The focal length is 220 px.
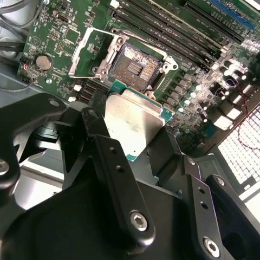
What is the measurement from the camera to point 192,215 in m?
0.080

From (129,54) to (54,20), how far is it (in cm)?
10.3

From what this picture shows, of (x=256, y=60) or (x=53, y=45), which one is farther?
(x=256, y=60)

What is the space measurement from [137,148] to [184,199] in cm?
6.9

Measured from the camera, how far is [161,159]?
137 millimetres

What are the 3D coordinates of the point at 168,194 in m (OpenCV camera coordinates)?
(0.016, 0.028, 0.094)

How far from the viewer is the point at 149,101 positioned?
0.139 meters

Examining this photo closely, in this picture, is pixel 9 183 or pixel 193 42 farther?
pixel 193 42

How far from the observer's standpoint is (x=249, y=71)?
30.4 cm

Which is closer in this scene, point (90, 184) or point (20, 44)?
point (90, 184)

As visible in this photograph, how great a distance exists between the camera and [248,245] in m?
0.092

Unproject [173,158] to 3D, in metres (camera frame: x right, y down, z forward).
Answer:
(0.026, 0.017, 0.131)

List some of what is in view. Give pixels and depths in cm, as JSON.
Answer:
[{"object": "silvery square cpu", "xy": [133, 122], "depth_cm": 14.3}, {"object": "cpu cover", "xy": [78, 54], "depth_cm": 28.2}]

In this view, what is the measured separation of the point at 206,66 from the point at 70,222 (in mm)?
280

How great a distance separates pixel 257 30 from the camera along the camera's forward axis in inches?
10.58

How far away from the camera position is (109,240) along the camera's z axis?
0.204 ft

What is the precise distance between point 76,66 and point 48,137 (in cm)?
21.1

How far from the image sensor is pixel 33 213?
0.194ft
